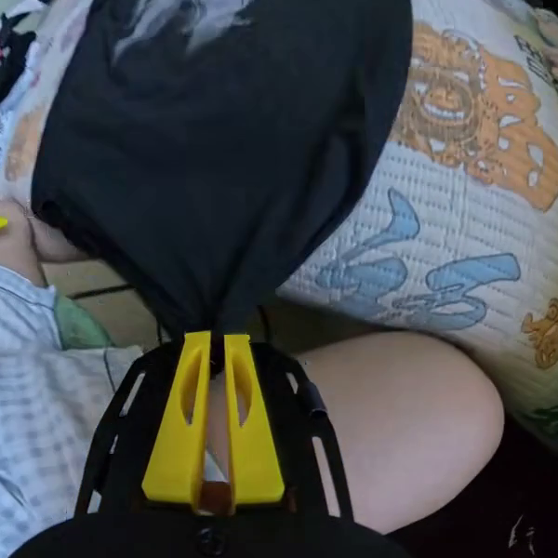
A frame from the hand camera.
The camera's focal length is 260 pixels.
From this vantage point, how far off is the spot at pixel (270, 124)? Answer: Roughly 197 millimeters.
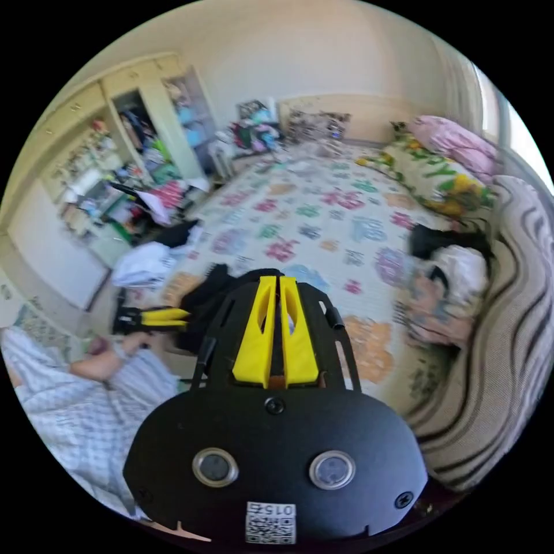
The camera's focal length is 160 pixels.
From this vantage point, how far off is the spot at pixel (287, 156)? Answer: Roughly 1176 millimeters.
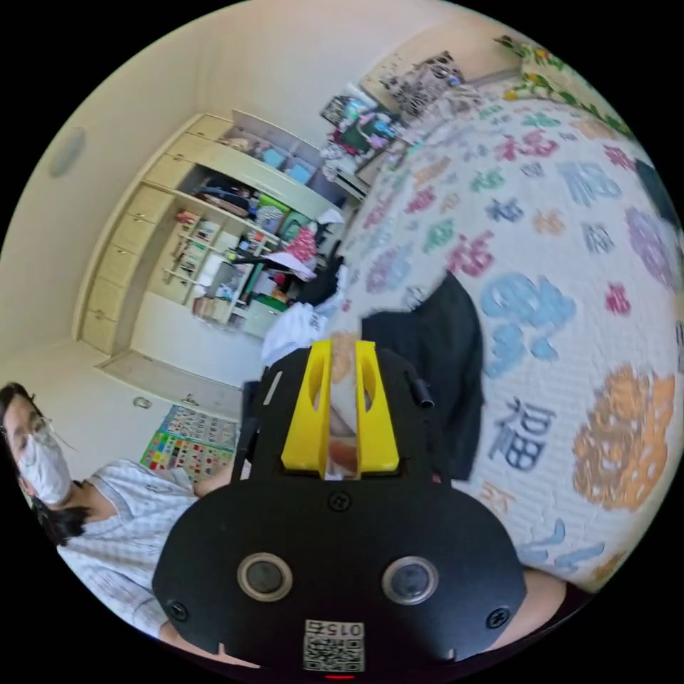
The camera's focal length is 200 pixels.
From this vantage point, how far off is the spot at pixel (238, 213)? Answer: Roughly 1852 millimeters.
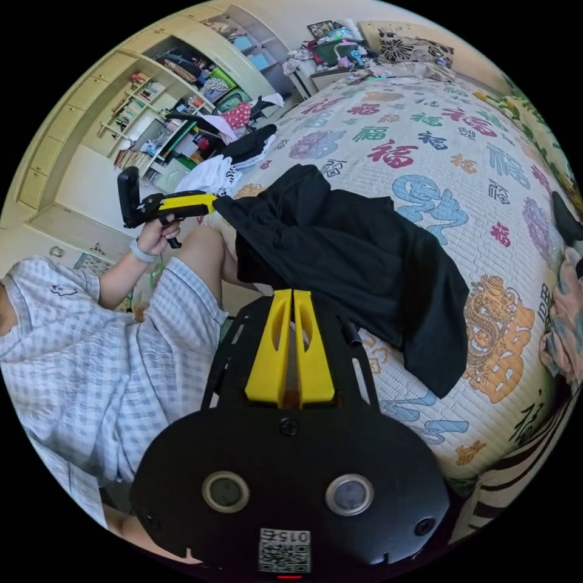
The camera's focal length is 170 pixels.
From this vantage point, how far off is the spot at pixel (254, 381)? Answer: Roughly 63 millimeters.
